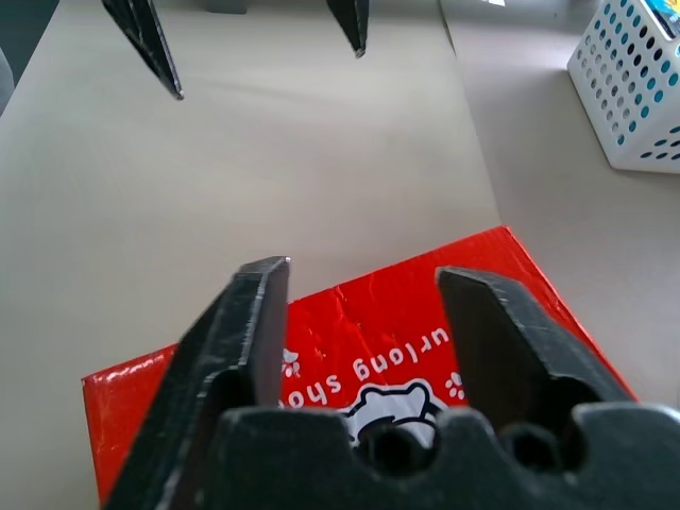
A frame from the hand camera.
In terms of distance to the camera, between the point at (x=636, y=55) and the point at (x=221, y=442) the larger belongs to the point at (x=636, y=55).
In terms of distance to the camera, between the point at (x=473, y=261) and the point at (x=204, y=334) the larger belongs to the point at (x=473, y=261).
A string stretched from the point at (x=204, y=334) to the point at (x=636, y=55) would measure 0.41 m.
The camera is separated from the point at (x=550, y=381) by 0.06 m.
Relative to the camera, the point at (x=198, y=463) sits at a depth of 0.06 m.
In camera coordinates, the point at (x=272, y=491) has a depth of 0.05 m.
